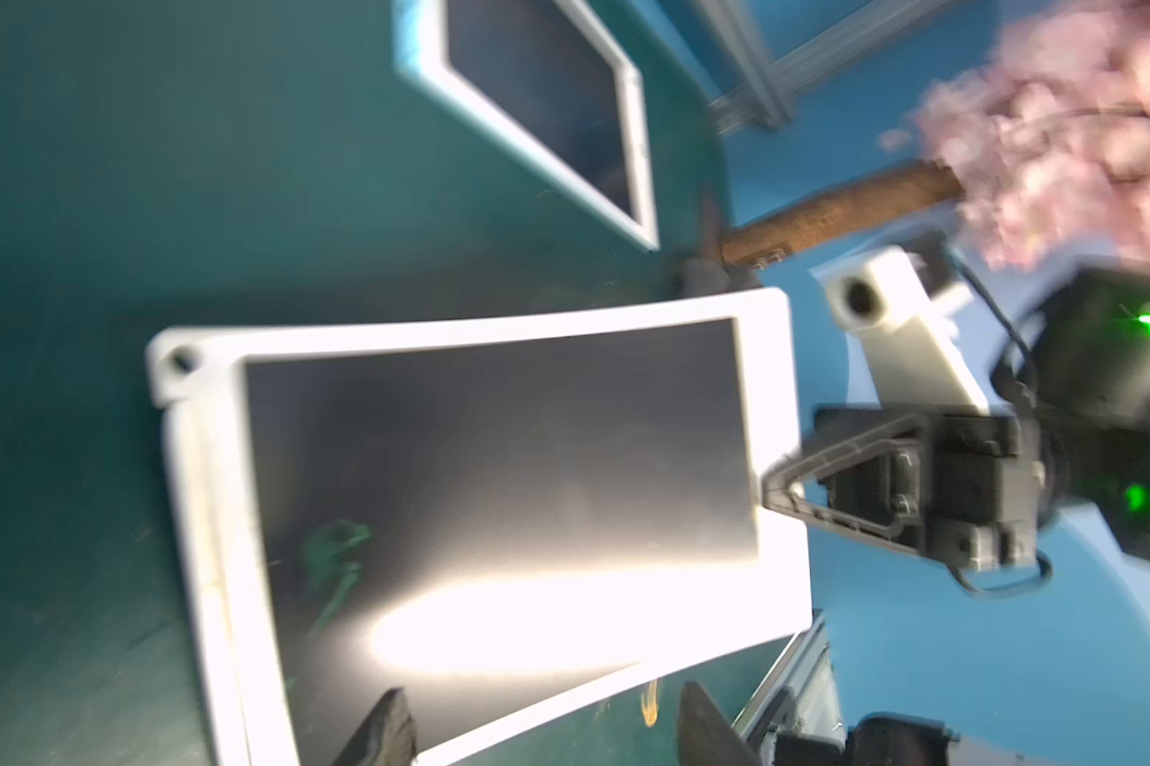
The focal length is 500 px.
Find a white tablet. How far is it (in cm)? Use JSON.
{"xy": [473, 519], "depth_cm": 19.8}
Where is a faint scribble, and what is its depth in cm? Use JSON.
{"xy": [335, 572], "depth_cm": 17.8}
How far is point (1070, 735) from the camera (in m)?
0.55
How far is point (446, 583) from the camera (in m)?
0.19
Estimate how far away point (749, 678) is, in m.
0.48
